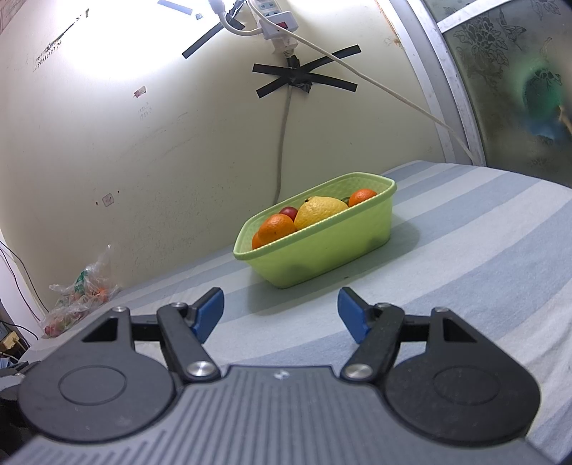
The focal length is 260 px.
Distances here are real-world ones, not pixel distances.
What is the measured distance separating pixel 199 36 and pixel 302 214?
17.73 inches

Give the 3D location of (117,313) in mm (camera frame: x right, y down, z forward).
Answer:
(-56, 28, 79)

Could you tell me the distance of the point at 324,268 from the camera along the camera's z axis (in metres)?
0.253

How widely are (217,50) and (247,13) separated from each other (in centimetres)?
10.2

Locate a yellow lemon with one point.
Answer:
[321,211]

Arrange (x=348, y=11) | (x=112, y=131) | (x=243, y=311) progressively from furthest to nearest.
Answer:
(x=112, y=131) → (x=348, y=11) → (x=243, y=311)

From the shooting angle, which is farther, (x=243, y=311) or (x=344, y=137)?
(x=344, y=137)

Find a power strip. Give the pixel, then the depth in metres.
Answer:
[275, 21], 0.362 metres

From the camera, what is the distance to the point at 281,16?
14.22 inches

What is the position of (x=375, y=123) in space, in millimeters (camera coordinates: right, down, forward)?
(191, -215, 480)

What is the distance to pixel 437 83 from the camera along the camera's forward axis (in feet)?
1.332

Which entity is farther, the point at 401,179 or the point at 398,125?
the point at 398,125

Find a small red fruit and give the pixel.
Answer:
(289, 212)

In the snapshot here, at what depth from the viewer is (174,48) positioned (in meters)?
0.431

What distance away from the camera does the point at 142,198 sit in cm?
53.2

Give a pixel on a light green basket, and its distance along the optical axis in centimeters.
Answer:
(321, 258), 24.4 centimeters

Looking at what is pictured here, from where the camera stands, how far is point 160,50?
430mm

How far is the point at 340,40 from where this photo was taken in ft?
1.399

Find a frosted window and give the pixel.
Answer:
(507,78)

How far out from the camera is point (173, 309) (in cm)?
9.3

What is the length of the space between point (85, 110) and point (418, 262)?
0.695 metres

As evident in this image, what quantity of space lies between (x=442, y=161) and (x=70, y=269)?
98.2cm
